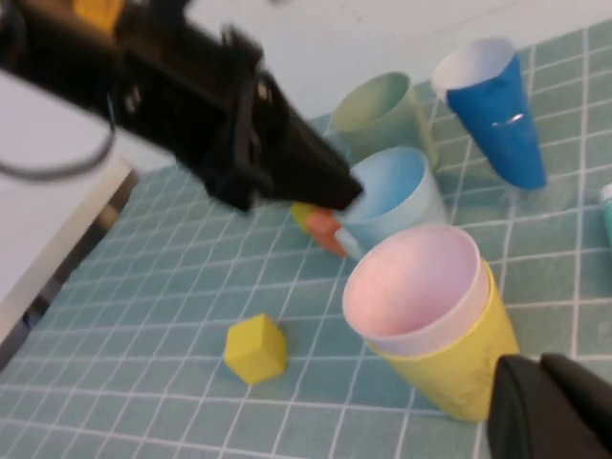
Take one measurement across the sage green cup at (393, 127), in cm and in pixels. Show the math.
Real span ≈ 7.0 cm
Edge pixels: (350, 146), (424, 114)
Apparent span = √((424 - 350)² + (146 - 114)²) = 81 px
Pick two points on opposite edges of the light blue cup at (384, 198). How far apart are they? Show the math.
Real span ≈ 7.9 cm
Edge pixels: (336, 218), (434, 179)
Apparent span = √((434 - 336)² + (218 - 179)²) = 105 px
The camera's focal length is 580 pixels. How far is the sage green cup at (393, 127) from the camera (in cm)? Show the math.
Distance = focal length · real span / apparent span = 580 · 7.0 / 81 = 50.1 cm
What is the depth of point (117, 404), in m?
0.559
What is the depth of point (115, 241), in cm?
83.9
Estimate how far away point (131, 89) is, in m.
0.251
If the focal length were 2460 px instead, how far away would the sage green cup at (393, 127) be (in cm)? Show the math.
Distance = focal length · real span / apparent span = 2460 · 7.0 / 81 = 212.6 cm
